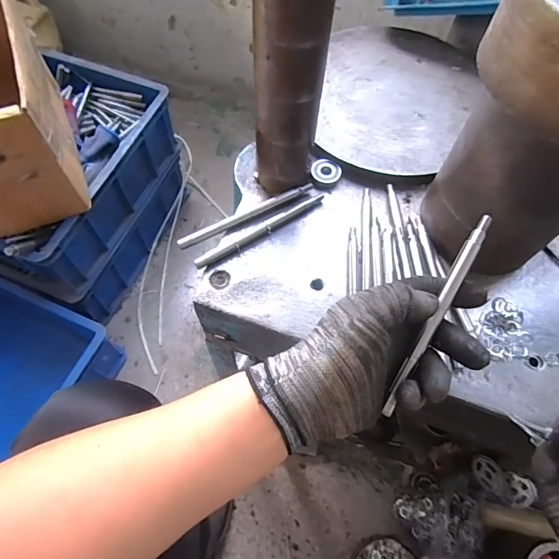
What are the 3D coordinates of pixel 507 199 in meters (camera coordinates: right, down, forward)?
(0.194, -0.068, 0.363)

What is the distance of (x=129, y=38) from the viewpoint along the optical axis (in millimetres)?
1130

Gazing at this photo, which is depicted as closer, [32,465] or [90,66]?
[32,465]

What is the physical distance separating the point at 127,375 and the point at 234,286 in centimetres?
50.7

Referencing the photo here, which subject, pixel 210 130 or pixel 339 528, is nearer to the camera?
pixel 339 528

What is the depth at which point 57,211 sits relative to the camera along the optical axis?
63.6cm

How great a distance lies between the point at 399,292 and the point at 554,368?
241 millimetres

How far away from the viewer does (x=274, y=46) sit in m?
0.337

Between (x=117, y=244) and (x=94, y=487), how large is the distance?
618 mm

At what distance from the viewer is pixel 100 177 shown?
2.287 ft

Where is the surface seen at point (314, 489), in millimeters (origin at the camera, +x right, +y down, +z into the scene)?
(61, 372, 754)

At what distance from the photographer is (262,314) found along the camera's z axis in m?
0.428

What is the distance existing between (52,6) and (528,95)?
1.305 m

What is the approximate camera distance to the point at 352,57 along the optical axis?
580mm

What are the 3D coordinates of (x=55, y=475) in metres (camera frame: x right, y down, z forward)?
(-0.137, 0.119, 0.259)

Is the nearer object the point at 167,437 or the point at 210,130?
the point at 167,437

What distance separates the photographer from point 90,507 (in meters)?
0.252

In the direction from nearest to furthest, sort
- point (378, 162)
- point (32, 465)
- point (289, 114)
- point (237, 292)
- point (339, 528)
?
1. point (32, 465)
2. point (289, 114)
3. point (237, 292)
4. point (378, 162)
5. point (339, 528)

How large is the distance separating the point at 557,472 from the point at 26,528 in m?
0.389

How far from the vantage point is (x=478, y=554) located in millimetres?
702

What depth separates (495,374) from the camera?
410 mm

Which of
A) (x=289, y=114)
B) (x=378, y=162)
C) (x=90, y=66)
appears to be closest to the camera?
(x=289, y=114)

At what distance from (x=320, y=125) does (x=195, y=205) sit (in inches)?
21.50
